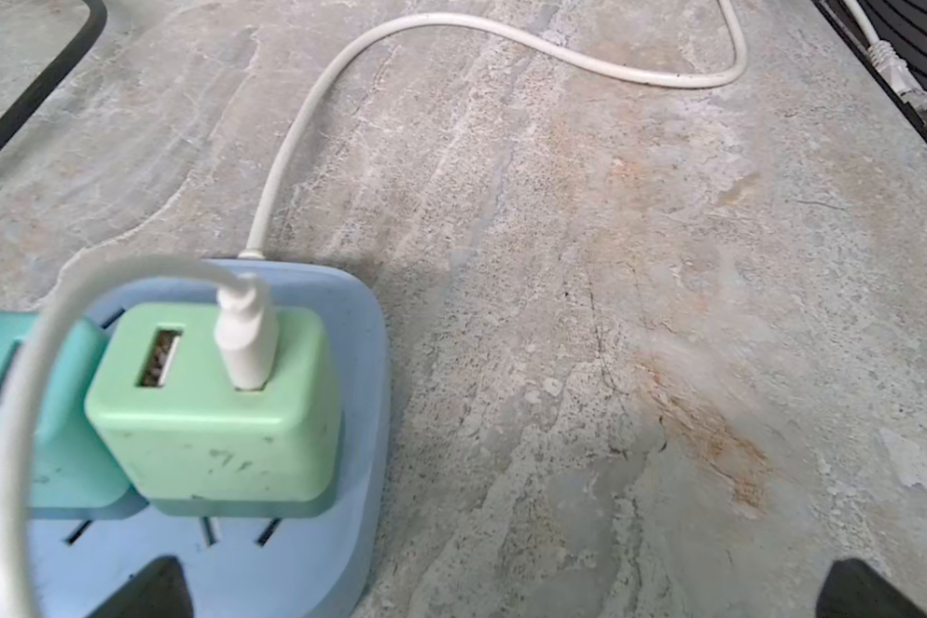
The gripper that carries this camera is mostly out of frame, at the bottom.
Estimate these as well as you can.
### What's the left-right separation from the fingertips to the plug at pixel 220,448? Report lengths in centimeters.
left 5.7 centimeters

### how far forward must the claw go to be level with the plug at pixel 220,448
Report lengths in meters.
0.035 meters

